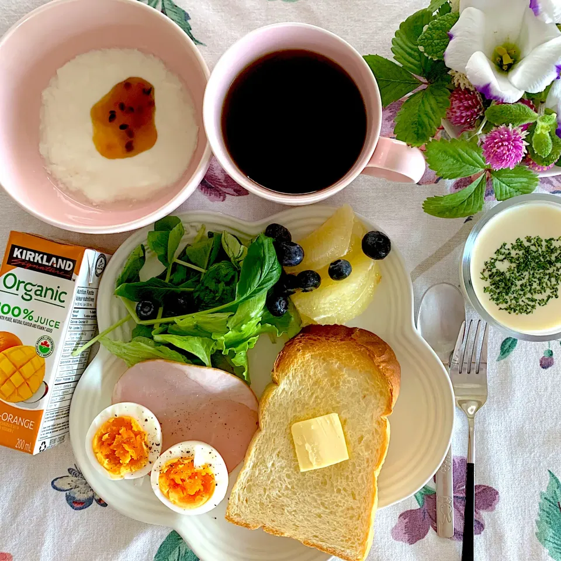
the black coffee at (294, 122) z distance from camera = 39.6 centimetres
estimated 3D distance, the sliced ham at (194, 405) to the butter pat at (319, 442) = 7.5 centimetres
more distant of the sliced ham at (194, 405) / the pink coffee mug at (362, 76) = the sliced ham
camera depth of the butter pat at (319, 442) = 42.5 centimetres
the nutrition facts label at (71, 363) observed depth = 43.1 centimetres
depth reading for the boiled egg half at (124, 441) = 42.1 centimetres
